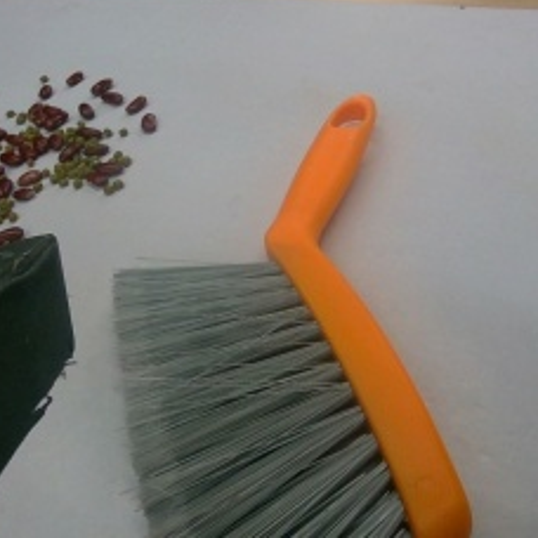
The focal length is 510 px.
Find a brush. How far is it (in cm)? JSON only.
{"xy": [286, 447], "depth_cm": 13.4}
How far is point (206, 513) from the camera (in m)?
0.13
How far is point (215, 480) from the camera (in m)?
0.13
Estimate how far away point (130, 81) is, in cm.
33.4
